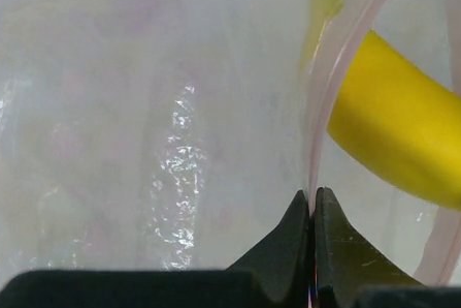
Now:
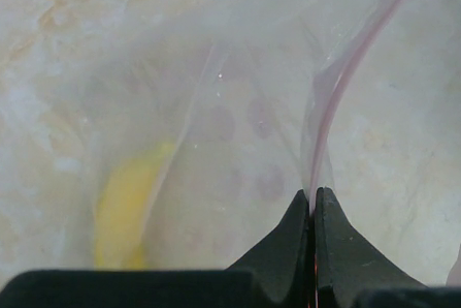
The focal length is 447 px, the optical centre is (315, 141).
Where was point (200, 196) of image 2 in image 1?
[170, 215]
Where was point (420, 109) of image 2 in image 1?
hidden
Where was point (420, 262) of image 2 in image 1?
hidden
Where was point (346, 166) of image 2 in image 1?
[335, 179]
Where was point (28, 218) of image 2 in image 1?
out of view
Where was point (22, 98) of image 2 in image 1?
out of view
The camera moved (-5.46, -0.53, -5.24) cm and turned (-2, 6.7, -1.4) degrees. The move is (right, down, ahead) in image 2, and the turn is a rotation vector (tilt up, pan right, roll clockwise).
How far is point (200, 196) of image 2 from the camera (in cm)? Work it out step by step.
In image 1: (170, 215)
Lens distortion: small
Corrected for the turn = (170, 215) rotated by (2, -6.7, 1.4) degrees = (109, 198)
Disparity in x = 109 − 200 = -91 px
Pixels from centre = 109 − 315 = -206 px
Depth = (focal length × move right − pixels from centre × move ahead) ÷ disparity = (447 × (-5.46) − (-206) × (-5.24)) ÷ (-91) = (-2440.62 − 1079.44) ÷ (-91) = -3520.06 ÷ (-91) = 38.7 cm
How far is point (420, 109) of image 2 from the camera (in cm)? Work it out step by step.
In image 1: hidden, so can't triangulate
Depth ≈ 42.8 cm
